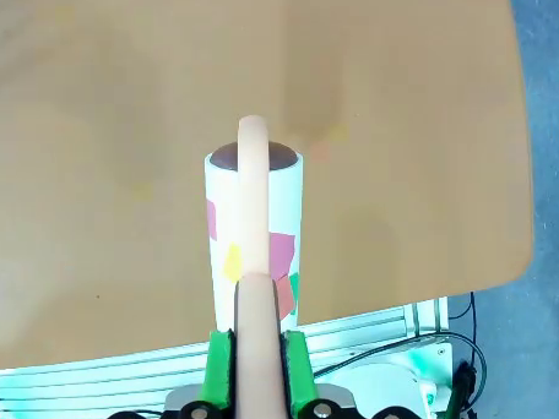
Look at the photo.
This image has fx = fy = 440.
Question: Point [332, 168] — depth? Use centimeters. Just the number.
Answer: 39.1

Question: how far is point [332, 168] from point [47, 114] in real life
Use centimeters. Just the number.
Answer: 27.5

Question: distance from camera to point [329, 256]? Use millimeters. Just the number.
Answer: 424

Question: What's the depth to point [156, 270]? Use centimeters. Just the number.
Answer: 44.1

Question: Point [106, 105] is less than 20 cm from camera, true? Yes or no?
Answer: no

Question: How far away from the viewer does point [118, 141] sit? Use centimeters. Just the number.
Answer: 39.1

